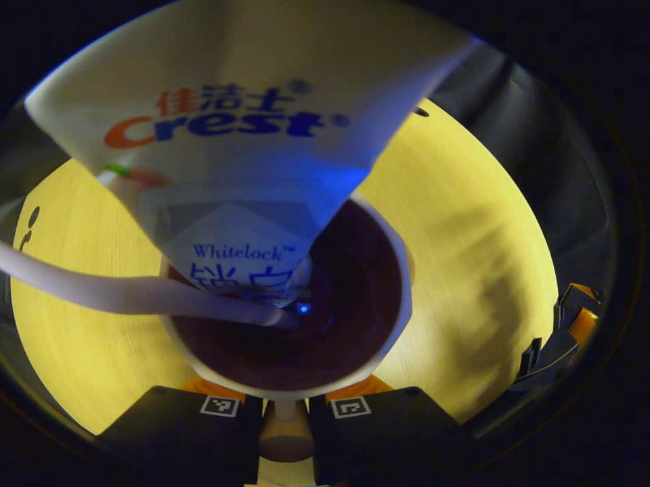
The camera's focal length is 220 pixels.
Q: is the surface at (147, 384) further away than 0.3 m from cam
Yes or no?
A: No.
Q: is the surface at (405, 212) further away than 0.1 m from cam
Yes or no?
A: Yes.
Q: is the surface at (379, 235) further away than 0.2 m from cam
Yes or no?
A: No.
